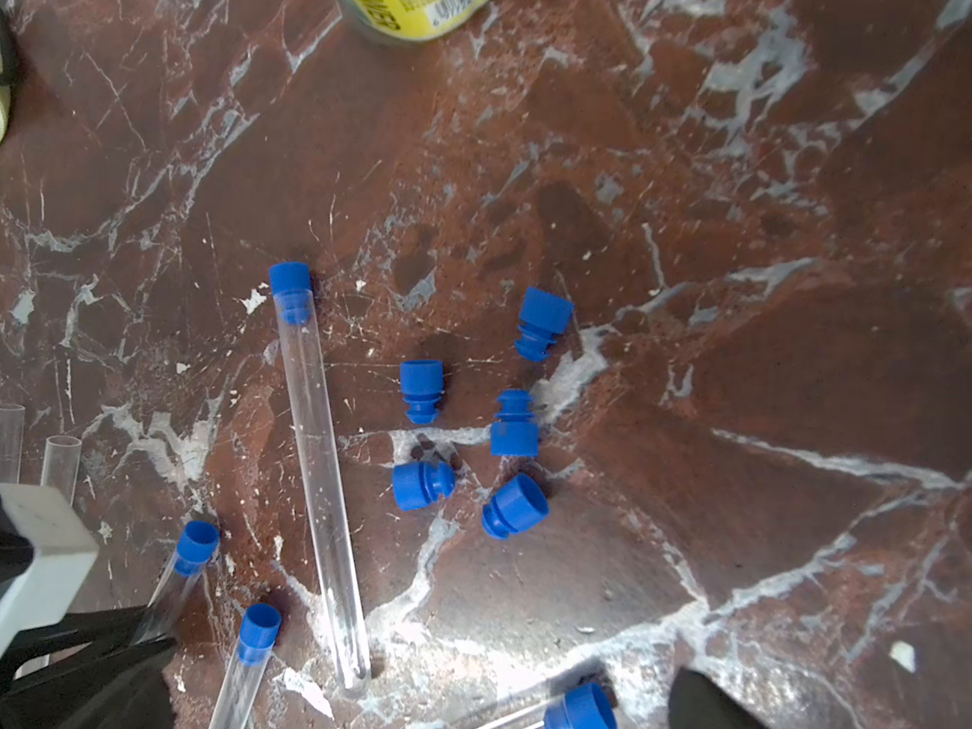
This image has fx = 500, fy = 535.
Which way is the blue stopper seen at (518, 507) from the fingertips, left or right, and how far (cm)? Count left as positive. -3.2
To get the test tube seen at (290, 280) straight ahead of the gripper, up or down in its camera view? up
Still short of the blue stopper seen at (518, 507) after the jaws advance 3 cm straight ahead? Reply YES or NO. YES
